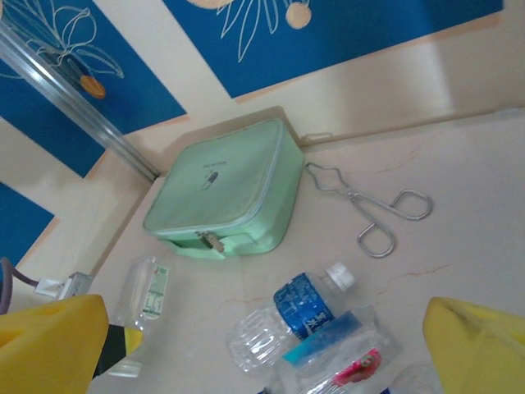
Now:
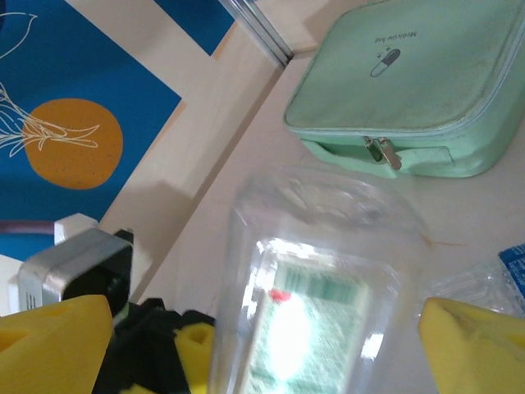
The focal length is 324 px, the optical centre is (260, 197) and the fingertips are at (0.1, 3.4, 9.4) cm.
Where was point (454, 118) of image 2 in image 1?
[242, 214]
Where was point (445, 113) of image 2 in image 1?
[237, 211]
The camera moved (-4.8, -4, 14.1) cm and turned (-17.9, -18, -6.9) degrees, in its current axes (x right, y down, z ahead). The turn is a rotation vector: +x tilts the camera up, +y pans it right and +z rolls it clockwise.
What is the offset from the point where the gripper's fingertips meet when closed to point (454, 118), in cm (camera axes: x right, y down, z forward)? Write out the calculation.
Same point in image 1: (242, 214)
Lens distortion: small
Corrected for the turn = (242, 214) rotated by (17.9, 18, 6.9) degrees = (352, 113)
Shift in x = 352 - 454 = -102 px
Pixels from centre = 352 - 260 = 92 px
Depth = (focal length * move right - pixels from centre * move ahead) / shift = (324 * (-4.8) - 92 * 14.1) / (-102) = (-1555.2 - 1297.2) / (-102) = -2852.4 / (-102) = 28.0 cm
Right of the camera: about 17.0 cm
Down from the camera: about -6.9 cm
Offset = (right, down, depth) - fingertips = (17.0, -6.9, 28.0) - (0.1, 3.4, 9.4) = (16.9, -10.3, 18.6) cm
If I closed now, would that point be between the fingertips? no
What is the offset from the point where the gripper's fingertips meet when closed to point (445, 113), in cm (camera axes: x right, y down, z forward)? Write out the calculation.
Same point in image 1: (237, 211)
Lens distortion: small
Corrected for the turn = (237, 211) rotated by (17.9, 18, 6.9) degrees = (347, 109)
Shift in x = 347 - 445 = -98 px
Pixels from centre = 347 - 260 = 87 px
Depth = (focal length * move right - pixels from centre * move ahead) / shift = (324 * (-4.8) - 87 * 14.1) / (-98) = (-1555.2 - 1226.7) / (-98) = -2781.9 / (-98) = 28.4 cm
Right of the camera: about 16.4 cm
Down from the camera: about -7.4 cm
Offset = (right, down, depth) - fingertips = (16.4, -7.4, 28.4) - (0.1, 3.4, 9.4) = (16.3, -10.8, 19.0) cm
If I closed now, would that point be between the fingertips? no
